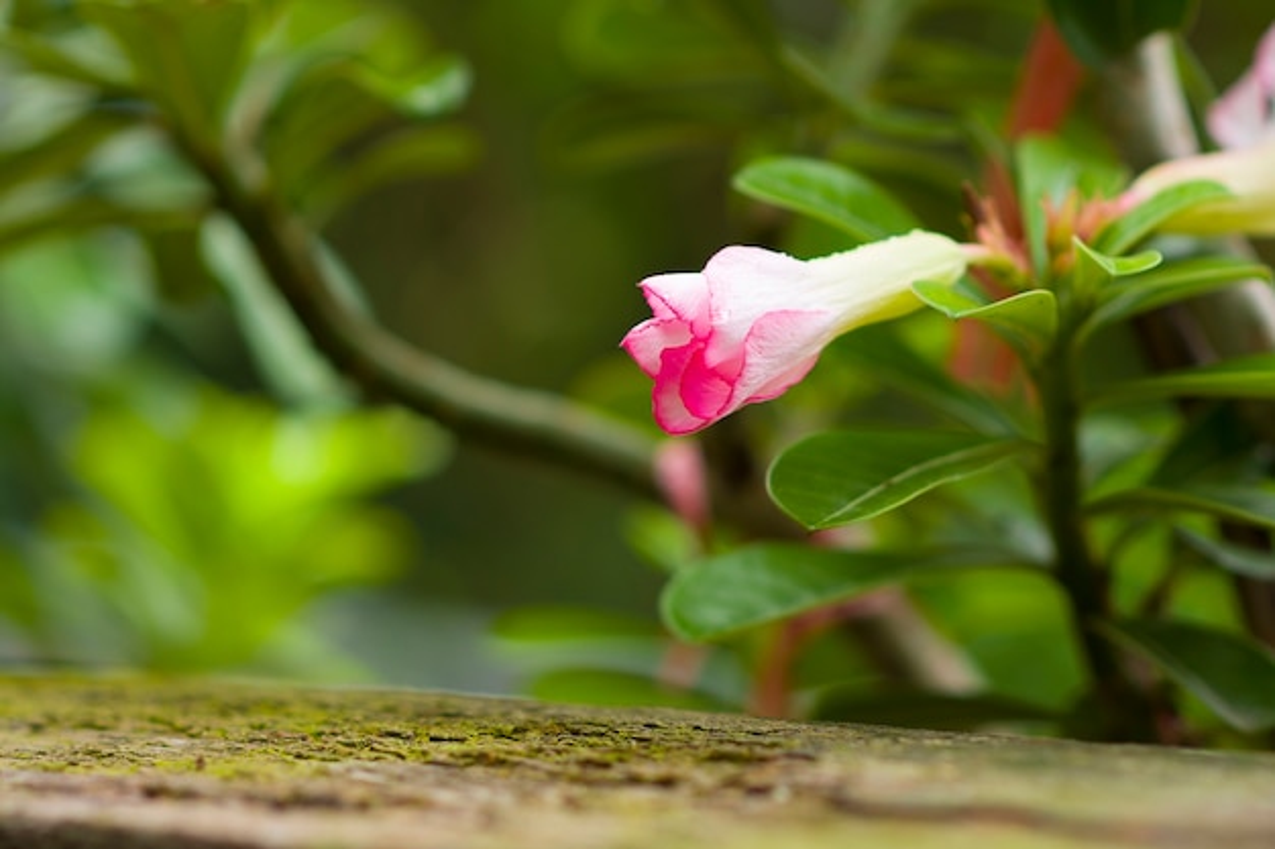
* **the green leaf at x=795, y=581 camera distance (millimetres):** 380
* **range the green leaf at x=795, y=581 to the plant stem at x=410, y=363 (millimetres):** 148
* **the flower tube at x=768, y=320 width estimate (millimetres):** 22
